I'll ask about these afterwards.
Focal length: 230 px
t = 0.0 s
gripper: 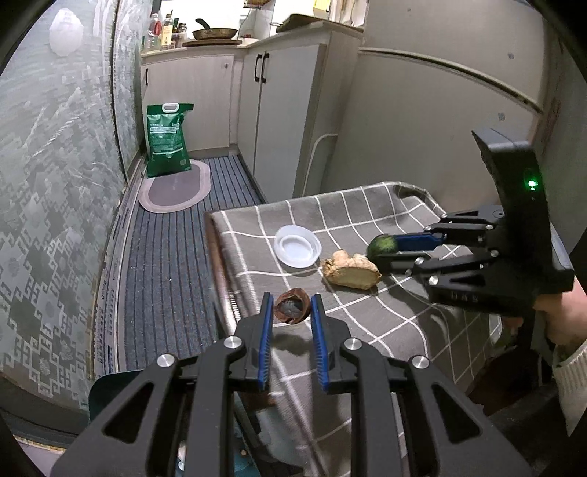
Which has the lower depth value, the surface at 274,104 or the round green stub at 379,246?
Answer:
the round green stub at 379,246
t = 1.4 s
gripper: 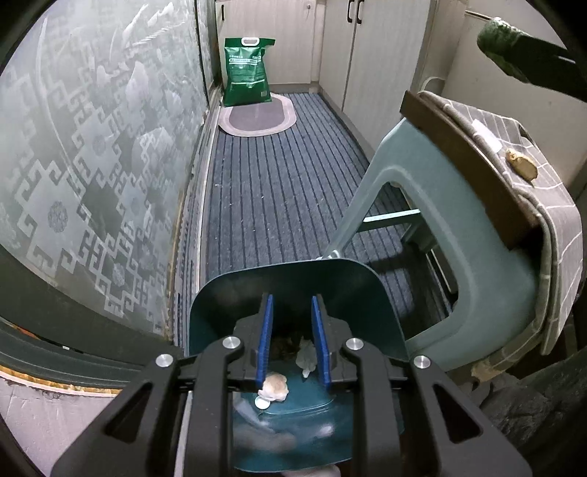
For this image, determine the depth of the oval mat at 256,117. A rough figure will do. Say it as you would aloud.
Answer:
ninety-eight centimetres
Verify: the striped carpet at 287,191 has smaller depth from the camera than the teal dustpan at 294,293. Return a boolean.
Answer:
false
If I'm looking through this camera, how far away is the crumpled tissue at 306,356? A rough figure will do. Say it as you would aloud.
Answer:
forty-three centimetres
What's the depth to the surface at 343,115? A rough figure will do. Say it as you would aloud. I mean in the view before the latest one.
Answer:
forty-nine centimetres
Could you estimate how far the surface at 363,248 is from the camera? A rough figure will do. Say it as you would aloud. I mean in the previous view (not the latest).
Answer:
twenty-two centimetres
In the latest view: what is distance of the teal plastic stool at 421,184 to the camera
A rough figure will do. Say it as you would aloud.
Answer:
nineteen centimetres
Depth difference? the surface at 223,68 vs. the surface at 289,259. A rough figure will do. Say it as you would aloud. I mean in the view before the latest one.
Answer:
seventy-five centimetres
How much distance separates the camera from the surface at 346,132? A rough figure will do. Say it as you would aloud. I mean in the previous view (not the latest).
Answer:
forty-eight centimetres
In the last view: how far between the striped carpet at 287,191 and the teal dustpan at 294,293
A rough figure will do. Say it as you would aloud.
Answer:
forty-seven centimetres
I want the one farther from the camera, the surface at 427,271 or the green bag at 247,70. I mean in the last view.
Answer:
the green bag at 247,70
